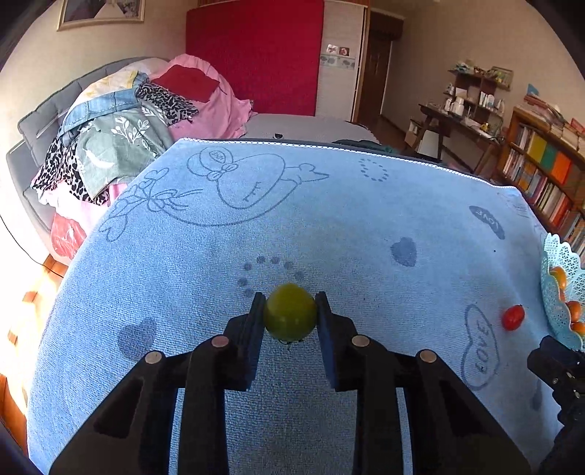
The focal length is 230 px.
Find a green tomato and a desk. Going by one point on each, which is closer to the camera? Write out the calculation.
Green tomato: at (290, 311), depth ≈ 10.2 cm
Desk: at (456, 124), depth ≈ 134.4 cm
Depths: 10.2 < 134.4
Closer to the camera: green tomato
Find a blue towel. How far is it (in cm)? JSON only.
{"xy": [329, 219], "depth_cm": 21.7}
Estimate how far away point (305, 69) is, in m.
2.16
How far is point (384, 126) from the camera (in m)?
3.58
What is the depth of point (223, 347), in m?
0.07
